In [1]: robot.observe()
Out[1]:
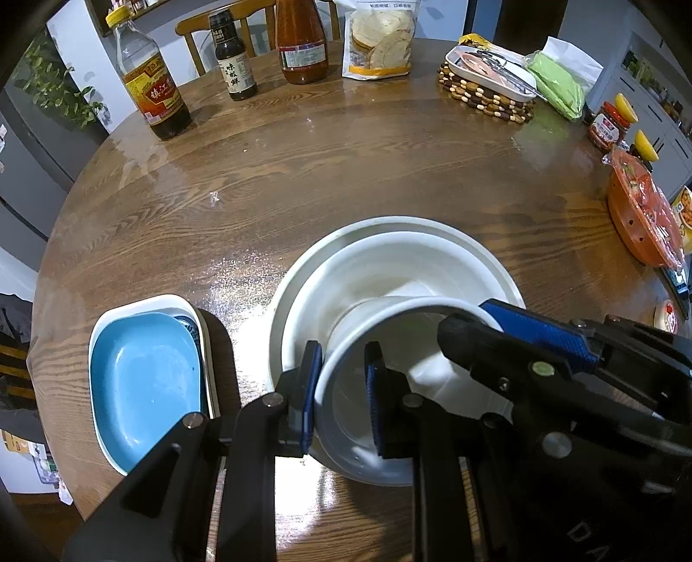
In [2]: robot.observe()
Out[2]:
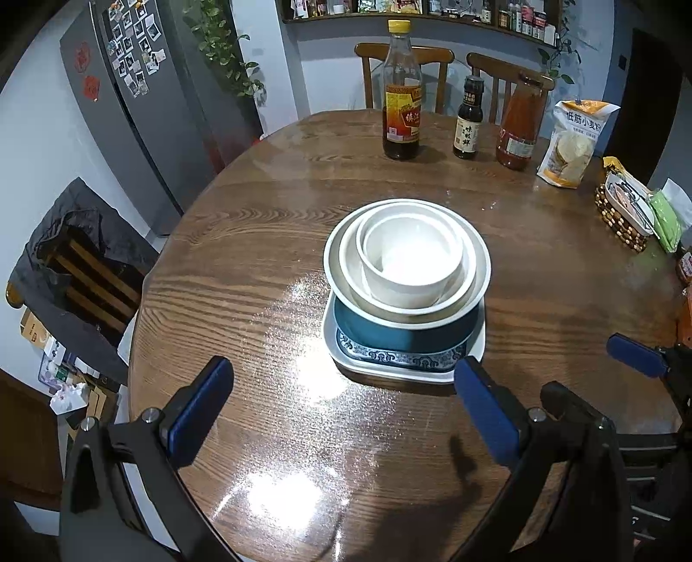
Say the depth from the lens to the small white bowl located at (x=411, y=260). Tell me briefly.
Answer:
It's roughly 22.6 centimetres from the lens.
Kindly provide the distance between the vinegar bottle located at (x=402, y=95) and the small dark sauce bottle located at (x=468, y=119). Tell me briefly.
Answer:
The distance is about 12.4 centimetres.
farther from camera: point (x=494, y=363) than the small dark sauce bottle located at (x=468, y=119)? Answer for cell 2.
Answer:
no
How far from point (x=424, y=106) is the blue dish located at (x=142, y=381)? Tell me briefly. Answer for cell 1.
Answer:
It's about 42.5 centimetres.
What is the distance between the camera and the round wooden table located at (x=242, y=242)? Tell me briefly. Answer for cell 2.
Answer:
It's roughly 33.6 centimetres from the lens.
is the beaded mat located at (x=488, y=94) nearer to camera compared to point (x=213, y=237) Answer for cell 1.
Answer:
no
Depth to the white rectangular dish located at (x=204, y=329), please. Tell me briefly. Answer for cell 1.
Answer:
Its depth is about 16.0 centimetres.
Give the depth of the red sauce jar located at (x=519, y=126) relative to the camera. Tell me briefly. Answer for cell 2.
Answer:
Close to 31.9 centimetres.
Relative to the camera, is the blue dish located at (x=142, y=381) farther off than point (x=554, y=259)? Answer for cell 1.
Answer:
no
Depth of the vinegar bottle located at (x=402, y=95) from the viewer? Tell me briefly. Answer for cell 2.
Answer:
It's 31.1 centimetres away.
